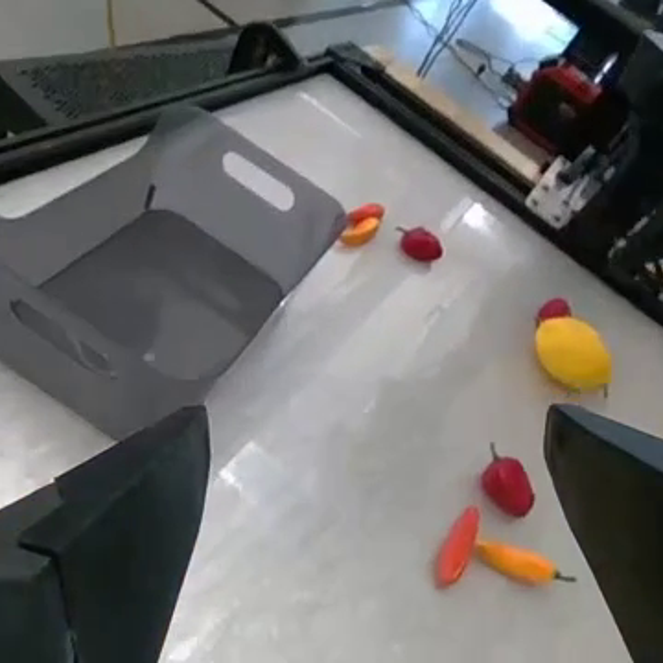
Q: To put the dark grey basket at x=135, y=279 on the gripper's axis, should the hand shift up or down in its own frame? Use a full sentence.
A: In the gripper's frame, pointing straight at the dark grey basket at x=135, y=279 requires the gripper to move down.
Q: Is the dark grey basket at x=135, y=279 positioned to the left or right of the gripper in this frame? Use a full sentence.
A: To line up with the dark grey basket at x=135, y=279, the gripper must shift left.
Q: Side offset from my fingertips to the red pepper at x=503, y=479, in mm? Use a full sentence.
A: The off-center distance of the red pepper at x=503, y=479 from the gripper centerline is 107 millimeters to the right.
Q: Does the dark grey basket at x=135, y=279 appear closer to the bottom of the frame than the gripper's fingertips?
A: No.
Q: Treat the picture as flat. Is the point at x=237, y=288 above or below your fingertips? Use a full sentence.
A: In the picture, the point at x=237, y=288 is above the fingertips.
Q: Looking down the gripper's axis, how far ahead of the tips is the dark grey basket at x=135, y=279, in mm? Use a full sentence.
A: Only counting the approach direction, the dark grey basket at x=135, y=279 is forward of the fingertip plane by 280 millimeters.
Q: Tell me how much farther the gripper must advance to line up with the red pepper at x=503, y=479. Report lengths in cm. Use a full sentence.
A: Along the gripper's pointing direction, the red pepper at x=503, y=479 lies ahead of the fingertips by 23 centimeters.
